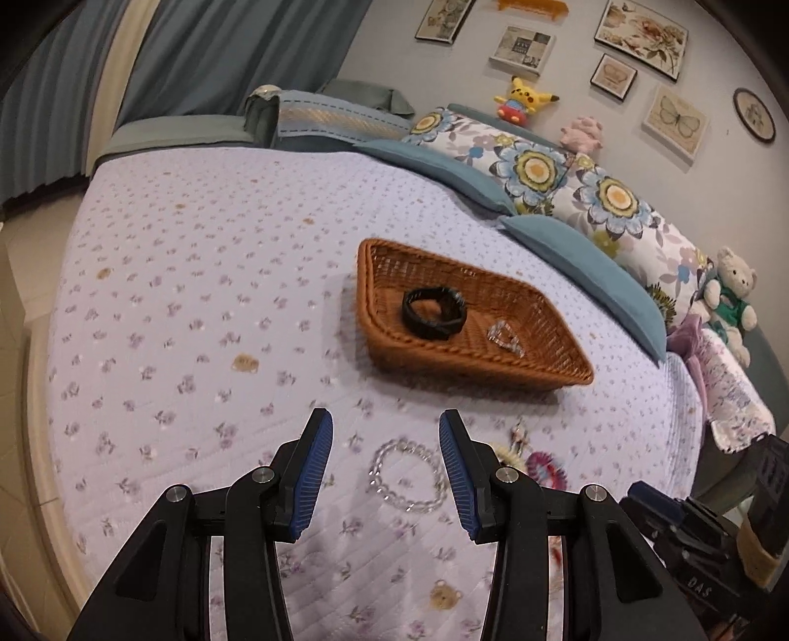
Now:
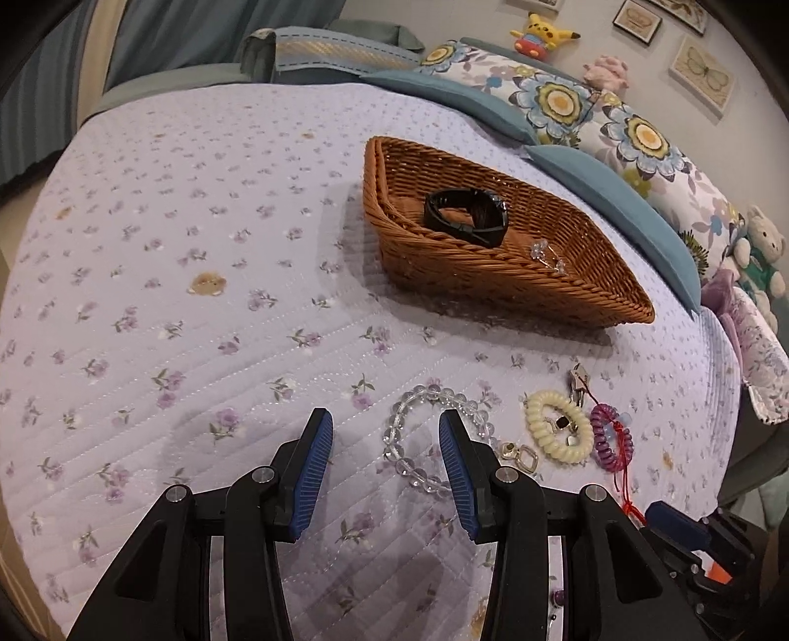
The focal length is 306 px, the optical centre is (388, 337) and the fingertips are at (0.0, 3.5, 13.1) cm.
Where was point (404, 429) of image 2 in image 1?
[383, 467]
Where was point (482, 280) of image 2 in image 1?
[440, 365]
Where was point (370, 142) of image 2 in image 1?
[362, 246]
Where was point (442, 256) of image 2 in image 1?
[409, 354]
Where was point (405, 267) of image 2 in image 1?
[385, 355]
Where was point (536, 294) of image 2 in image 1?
[484, 373]
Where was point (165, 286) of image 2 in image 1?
[212, 363]
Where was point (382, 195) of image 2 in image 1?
[370, 305]
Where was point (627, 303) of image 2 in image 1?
[564, 372]
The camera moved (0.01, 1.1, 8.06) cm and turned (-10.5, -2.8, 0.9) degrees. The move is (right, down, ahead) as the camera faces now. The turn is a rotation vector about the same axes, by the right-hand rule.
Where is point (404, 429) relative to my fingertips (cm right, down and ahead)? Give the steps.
In image 1: (383, 467)
Lens distortion: too large to triangulate
Depth: about 14.0 cm
Right of the camera: about 0.8 cm
Down from the camera: about 4.4 cm
Offset = (right, down, depth) - fingertips = (0.8, 4.4, 14.0) - (0.0, 3.5, 13.1) = (0.8, 0.9, 0.9) cm
If I closed now, would that point be between the fingertips? maybe
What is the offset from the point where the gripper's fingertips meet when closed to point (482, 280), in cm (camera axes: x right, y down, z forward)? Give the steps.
In image 1: (440, 365)
Lens distortion: too large to triangulate
Depth: about 18.6 cm
Right of the camera: about 6.0 cm
Down from the camera: about -3.6 cm
Offset = (right, down, depth) - fingertips = (6.0, -3.6, 18.6) - (0.0, 3.5, 13.1) = (6.0, -7.1, 5.5) cm
If I closed now, would that point be between the fingertips? no
